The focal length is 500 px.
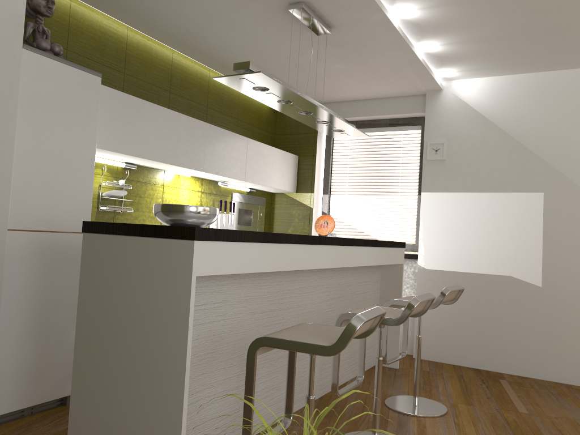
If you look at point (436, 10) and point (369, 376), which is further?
point (369, 376)

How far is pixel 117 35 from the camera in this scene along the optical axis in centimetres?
389

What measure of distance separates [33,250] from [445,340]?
12.1 feet

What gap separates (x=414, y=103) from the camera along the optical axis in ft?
17.2

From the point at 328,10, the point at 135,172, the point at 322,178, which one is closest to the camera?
the point at 328,10

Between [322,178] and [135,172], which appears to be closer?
[135,172]

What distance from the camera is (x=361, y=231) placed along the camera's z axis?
18.5ft

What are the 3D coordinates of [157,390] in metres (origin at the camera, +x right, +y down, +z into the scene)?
(-0.53, 0.70, 2.02)

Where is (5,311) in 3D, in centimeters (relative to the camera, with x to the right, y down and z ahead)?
(-153, 51, 271)

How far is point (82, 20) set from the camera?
3.61 metres

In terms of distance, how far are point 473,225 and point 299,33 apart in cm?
243

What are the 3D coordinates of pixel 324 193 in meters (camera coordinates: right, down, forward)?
(0.40, -0.28, 5.84)

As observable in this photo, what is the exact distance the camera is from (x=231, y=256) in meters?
2.21

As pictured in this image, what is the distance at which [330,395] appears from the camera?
11.8 ft

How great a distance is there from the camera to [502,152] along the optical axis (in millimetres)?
4686

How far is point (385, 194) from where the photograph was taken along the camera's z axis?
18.1 feet

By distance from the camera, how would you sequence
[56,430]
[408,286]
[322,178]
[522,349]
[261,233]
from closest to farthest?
[261,233]
[56,430]
[522,349]
[408,286]
[322,178]

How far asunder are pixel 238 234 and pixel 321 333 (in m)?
0.57

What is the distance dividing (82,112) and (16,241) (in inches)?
34.5

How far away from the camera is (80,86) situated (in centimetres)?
307

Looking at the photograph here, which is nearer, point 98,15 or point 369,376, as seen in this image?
point 98,15

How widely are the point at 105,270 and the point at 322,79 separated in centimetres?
330

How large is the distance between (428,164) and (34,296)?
3.69m
